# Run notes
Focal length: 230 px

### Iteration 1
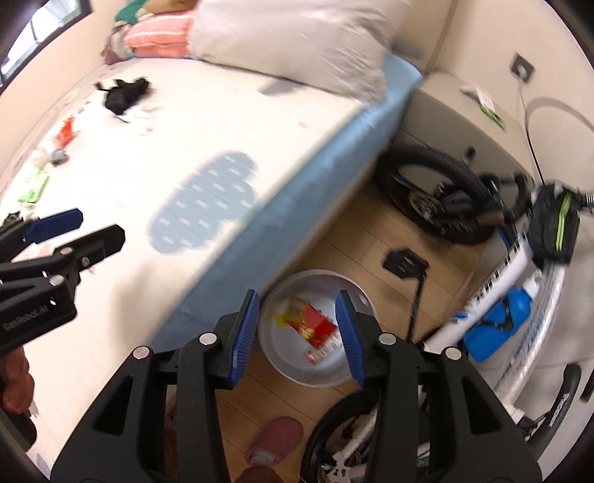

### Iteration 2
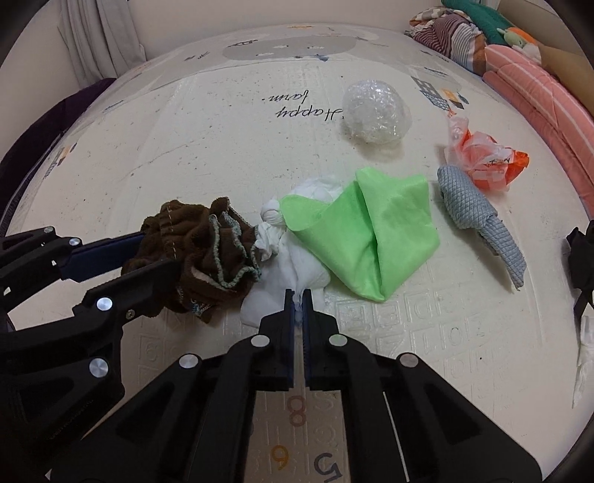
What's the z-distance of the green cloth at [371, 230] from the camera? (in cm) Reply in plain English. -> The green cloth at [371, 230] appears at a camera distance of 14.4 centimeters.
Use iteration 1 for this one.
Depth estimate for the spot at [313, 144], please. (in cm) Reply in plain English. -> The distance between the lens and the spot at [313, 144] is 28.6 centimeters.
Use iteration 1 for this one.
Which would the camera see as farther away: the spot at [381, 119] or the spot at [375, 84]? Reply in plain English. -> Looking at the spot at [381, 119] and the spot at [375, 84], the one further back is the spot at [381, 119].
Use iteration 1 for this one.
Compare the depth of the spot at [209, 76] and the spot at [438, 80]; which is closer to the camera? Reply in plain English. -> Between the spot at [209, 76] and the spot at [438, 80], the one more in the foreground is the spot at [209, 76].
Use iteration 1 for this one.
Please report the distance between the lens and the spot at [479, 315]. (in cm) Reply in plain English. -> The estimated depth of the spot at [479, 315] from the camera is 30.8 centimeters.
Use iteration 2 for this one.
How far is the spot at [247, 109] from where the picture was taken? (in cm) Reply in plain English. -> The camera sees the spot at [247, 109] at a depth of 25.3 centimeters.
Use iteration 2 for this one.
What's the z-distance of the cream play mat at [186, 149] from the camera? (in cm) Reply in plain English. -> Seen from the camera, the cream play mat at [186, 149] lies at a depth of 22.5 centimeters.
